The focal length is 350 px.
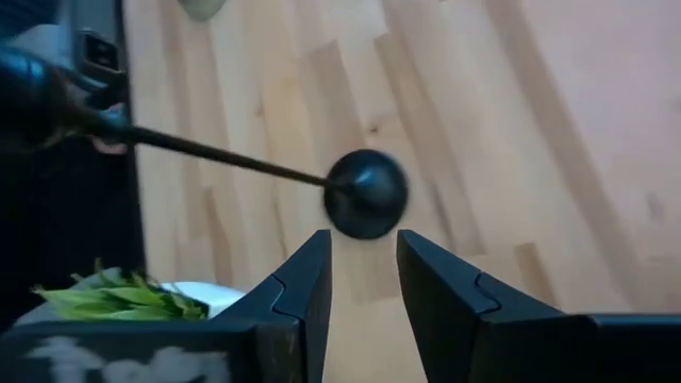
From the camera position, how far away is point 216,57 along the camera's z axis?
0.360 meters

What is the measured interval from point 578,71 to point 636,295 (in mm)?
133

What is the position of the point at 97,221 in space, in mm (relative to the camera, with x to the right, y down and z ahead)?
(-486, 66, 689)

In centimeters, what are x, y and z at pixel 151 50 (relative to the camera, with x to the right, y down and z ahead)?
(-22.7, -16.8, 41.5)

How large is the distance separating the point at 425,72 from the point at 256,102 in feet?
0.518

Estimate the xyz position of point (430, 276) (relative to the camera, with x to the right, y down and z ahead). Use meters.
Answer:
(0.021, 0.020, 0.079)

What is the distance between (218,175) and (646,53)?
331 millimetres

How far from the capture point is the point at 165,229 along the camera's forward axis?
35.9cm

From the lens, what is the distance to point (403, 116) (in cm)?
25.8

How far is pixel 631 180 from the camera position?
0.191 m

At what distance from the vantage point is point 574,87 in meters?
0.210

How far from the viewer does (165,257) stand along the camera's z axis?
35.3cm

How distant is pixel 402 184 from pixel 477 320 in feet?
0.629

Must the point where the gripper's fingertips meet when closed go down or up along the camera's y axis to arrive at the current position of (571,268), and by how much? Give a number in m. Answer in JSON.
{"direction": "down", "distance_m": 0.028}

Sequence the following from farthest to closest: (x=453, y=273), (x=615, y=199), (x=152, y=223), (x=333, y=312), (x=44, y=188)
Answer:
(x=44, y=188)
(x=152, y=223)
(x=333, y=312)
(x=615, y=199)
(x=453, y=273)

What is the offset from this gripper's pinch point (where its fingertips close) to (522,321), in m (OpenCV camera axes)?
(0.017, 0.001, -0.058)

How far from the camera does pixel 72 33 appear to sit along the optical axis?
1.302 feet

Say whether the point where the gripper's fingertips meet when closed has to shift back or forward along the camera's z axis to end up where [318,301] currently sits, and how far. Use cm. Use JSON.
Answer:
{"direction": "back", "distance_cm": 3.8}

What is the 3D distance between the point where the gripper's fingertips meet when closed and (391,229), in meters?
0.144

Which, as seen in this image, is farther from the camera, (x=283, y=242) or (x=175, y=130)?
(x=175, y=130)

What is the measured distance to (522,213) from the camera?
21.4 cm

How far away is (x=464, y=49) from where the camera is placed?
0.244m

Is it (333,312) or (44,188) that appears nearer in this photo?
(333,312)

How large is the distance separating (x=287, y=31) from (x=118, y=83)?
24.8 cm

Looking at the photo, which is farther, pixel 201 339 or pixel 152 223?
pixel 152 223

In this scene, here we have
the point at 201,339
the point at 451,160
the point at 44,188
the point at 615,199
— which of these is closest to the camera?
the point at 201,339

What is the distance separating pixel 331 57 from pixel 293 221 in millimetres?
143
